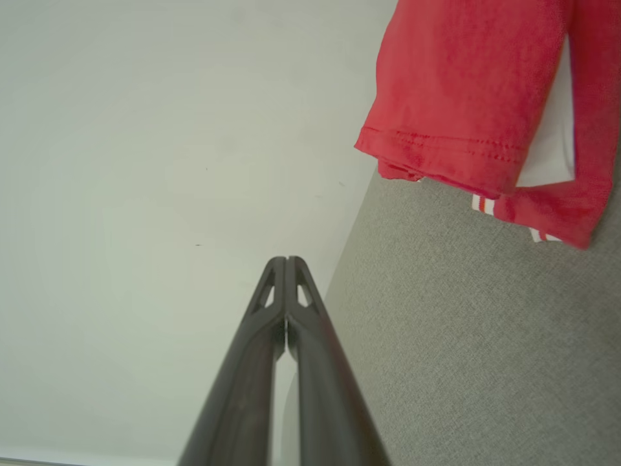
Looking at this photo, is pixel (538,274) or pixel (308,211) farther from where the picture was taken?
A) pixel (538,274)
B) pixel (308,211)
B) pixel (308,211)
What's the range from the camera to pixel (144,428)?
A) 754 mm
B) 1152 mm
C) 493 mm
A) 754 mm
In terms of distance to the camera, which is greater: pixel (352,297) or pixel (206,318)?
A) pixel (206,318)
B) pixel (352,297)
A) pixel (206,318)
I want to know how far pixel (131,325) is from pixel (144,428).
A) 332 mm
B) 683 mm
A) 332 mm
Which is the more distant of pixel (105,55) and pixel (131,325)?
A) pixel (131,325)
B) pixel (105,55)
A) pixel (131,325)
